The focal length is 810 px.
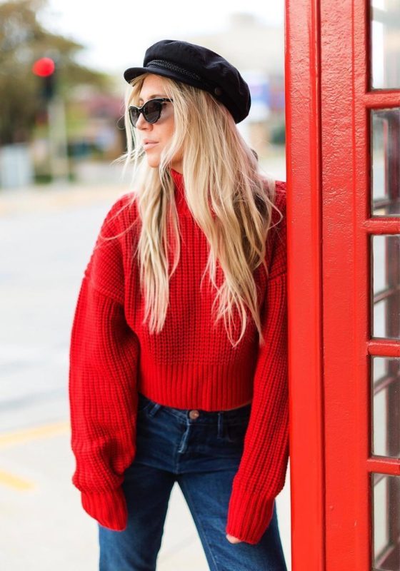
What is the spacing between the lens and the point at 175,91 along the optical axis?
5.85 feet

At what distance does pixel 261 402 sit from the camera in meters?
1.80

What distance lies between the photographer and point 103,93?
1448 inches

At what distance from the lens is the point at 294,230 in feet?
5.37

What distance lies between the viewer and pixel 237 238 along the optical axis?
1.80 metres

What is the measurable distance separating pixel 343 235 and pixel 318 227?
0.18 feet

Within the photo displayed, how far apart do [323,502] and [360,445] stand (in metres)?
0.17

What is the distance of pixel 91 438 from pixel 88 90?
1421 inches

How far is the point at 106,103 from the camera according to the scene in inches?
1645

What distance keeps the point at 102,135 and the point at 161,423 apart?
123 ft

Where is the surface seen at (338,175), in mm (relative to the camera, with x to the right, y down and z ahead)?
(268, -213, 1563)

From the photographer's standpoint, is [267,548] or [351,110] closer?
[351,110]

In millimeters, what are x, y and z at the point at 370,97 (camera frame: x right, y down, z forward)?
(315, -348, 1497)

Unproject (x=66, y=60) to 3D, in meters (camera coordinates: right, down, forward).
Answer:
(-5.38, -9.04, 32.47)

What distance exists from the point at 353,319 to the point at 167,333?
17.5 inches

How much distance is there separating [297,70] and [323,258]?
371 mm

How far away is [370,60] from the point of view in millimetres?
1501

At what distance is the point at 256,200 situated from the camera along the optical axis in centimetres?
188

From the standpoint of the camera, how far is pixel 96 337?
6.21ft

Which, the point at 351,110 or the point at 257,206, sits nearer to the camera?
the point at 351,110

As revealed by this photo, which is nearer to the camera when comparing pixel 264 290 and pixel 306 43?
pixel 306 43
